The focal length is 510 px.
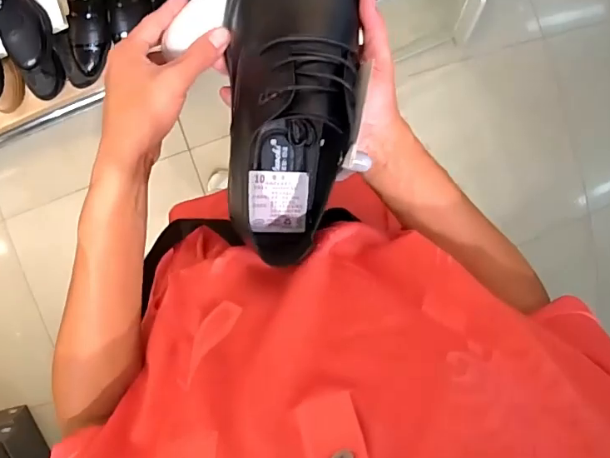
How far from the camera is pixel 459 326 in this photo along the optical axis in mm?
299

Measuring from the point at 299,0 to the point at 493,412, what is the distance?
285 mm

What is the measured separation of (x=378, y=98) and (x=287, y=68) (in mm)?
96

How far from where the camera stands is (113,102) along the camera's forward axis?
339mm

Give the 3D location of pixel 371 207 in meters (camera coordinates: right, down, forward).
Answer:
(0.065, -0.021, 0.496)

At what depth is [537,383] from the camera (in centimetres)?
24.4

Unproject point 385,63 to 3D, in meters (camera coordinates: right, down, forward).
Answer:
(0.063, -0.121, 0.363)

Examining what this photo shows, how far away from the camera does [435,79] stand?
4.658ft

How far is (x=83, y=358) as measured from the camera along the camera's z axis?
352mm

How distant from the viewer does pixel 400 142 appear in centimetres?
39.6

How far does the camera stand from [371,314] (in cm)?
31.9

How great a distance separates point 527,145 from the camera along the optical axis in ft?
4.89

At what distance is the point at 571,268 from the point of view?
145.5 cm

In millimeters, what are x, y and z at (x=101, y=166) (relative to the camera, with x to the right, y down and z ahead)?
(-142, -44, 337)
